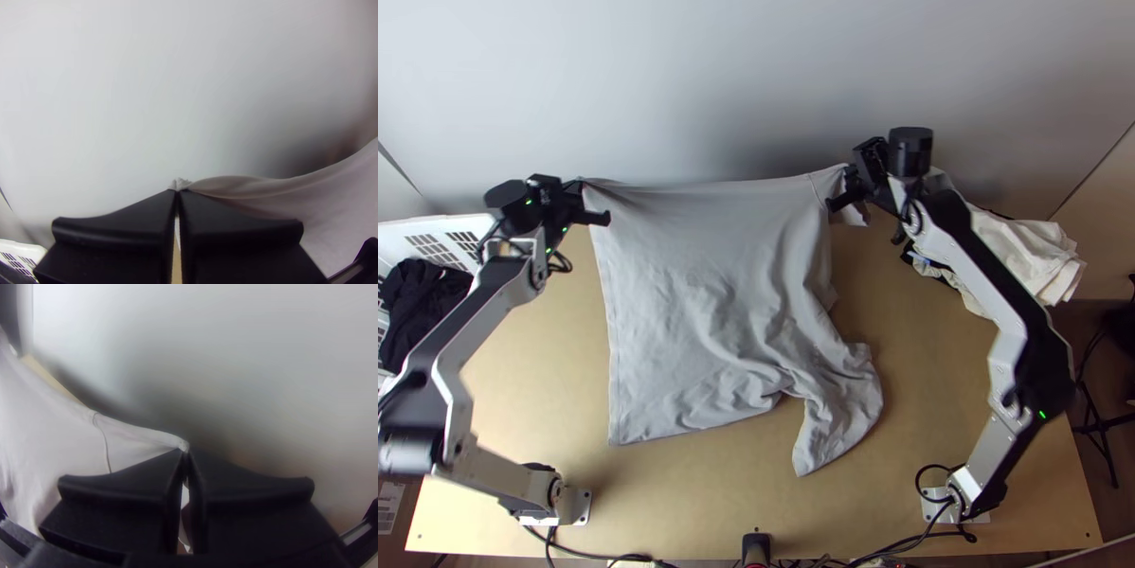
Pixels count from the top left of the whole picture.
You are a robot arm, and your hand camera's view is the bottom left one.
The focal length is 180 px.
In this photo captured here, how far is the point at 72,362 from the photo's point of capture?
1.714 feet

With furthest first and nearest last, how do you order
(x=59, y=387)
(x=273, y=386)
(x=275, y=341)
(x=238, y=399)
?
(x=59, y=387) → (x=238, y=399) → (x=273, y=386) → (x=275, y=341)

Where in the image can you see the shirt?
(49,437)

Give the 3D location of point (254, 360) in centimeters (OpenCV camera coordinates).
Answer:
(11.0, -10.7, 27.2)

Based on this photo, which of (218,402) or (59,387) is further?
(59,387)

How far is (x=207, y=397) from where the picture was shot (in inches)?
14.28

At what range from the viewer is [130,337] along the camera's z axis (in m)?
0.351

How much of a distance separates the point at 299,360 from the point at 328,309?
101 mm

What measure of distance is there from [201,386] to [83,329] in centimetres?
39.6

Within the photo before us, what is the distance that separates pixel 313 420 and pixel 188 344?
281 millimetres

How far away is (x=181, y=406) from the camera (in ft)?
1.345

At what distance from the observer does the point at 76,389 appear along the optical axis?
604mm

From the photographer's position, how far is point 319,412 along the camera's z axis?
0.272 m

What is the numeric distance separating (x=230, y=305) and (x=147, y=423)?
373 mm

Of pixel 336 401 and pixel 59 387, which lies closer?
pixel 336 401

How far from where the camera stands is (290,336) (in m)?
0.220

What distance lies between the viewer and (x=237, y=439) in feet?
1.291
